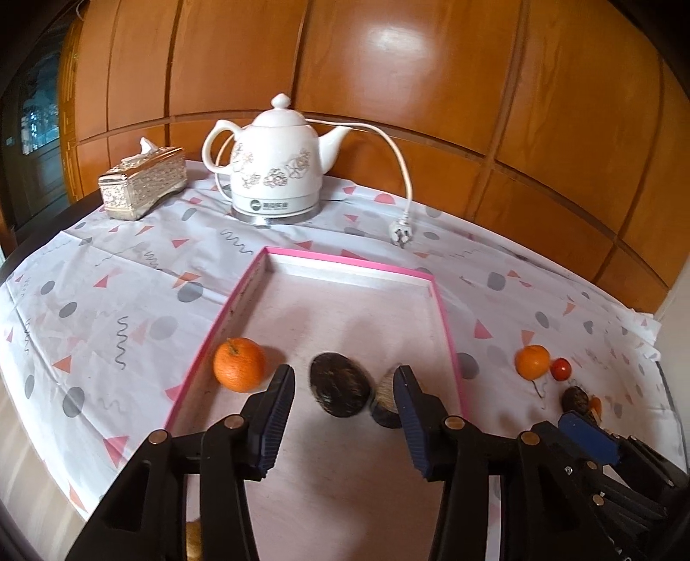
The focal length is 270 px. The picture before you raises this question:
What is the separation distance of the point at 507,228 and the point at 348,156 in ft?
1.13

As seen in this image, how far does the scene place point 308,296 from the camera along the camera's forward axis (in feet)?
0.86

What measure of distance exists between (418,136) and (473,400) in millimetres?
429

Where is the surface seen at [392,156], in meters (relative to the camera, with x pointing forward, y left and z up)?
(0.430, -0.092, 0.264)

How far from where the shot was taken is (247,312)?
0.776 ft

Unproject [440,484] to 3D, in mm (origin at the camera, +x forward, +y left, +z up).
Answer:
(141, -67, -126)

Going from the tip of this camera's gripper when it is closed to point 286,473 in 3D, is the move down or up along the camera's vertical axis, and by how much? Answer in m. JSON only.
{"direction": "down", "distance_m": 0.073}

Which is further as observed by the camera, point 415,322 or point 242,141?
point 242,141

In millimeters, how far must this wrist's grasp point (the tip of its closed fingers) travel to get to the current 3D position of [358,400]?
47

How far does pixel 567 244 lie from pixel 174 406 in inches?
26.52

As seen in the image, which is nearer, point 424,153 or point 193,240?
point 193,240

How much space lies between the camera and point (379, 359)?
0.22 m

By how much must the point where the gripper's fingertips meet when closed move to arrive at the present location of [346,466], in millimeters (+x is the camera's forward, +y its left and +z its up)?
(17, -3, -72)

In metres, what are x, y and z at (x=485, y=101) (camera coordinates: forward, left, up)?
(0.309, -0.246, 0.343)

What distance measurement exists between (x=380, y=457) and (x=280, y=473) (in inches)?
2.63

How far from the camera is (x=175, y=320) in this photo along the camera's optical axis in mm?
217

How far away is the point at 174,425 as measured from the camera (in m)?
0.12

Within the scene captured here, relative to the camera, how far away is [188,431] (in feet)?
0.45

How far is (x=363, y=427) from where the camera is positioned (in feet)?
0.56

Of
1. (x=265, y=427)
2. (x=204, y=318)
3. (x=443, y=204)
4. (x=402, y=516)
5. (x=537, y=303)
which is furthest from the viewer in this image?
(x=443, y=204)

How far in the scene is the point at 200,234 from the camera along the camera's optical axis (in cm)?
32.6

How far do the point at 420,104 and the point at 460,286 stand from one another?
32.4cm

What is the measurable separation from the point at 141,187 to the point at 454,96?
571mm

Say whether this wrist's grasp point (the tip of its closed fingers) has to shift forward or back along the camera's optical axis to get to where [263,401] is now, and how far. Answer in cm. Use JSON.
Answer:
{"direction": "back", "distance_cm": 4.1}

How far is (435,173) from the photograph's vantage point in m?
0.43

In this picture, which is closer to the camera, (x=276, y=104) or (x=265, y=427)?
(x=265, y=427)

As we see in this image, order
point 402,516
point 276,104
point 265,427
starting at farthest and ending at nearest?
point 276,104, point 402,516, point 265,427
